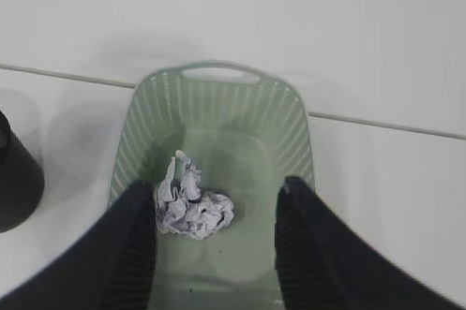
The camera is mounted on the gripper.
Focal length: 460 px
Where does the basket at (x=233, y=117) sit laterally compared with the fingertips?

2.5 cm right

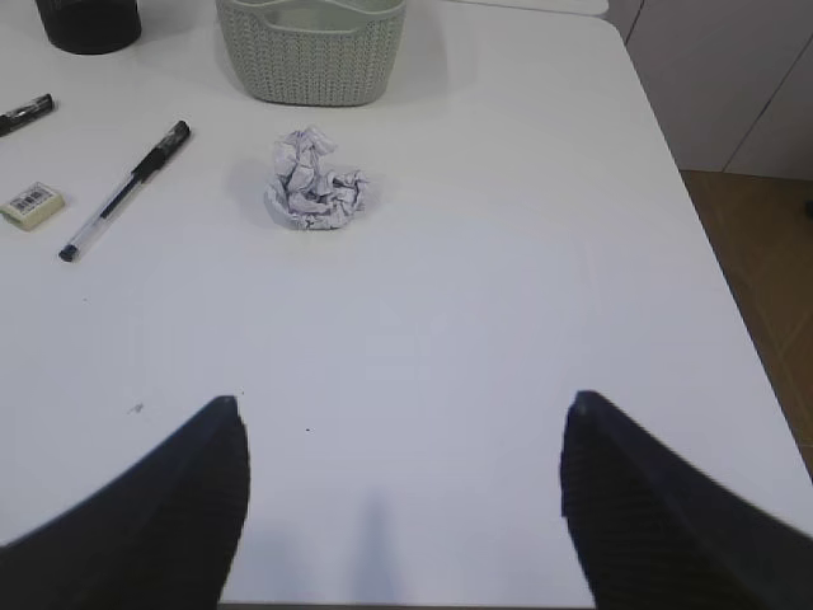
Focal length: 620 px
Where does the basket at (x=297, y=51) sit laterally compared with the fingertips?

7.3 cm left

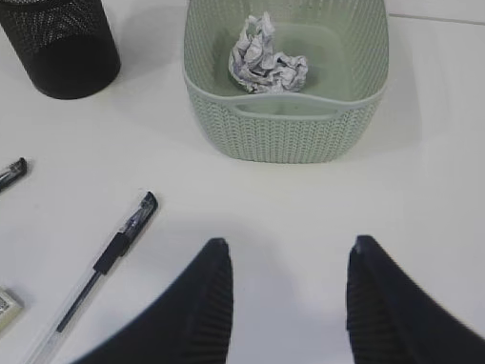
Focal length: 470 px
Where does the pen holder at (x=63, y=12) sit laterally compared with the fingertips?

16.4 cm left

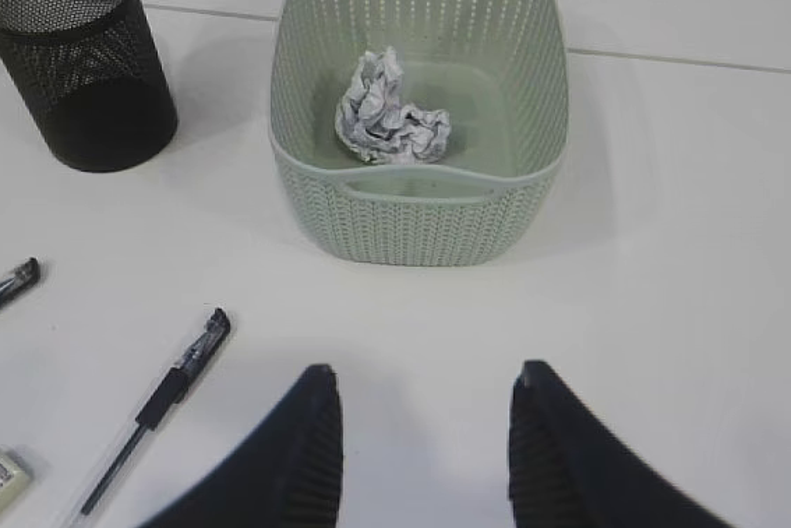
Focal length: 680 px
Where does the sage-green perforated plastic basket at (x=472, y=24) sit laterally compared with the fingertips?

4.2 cm right

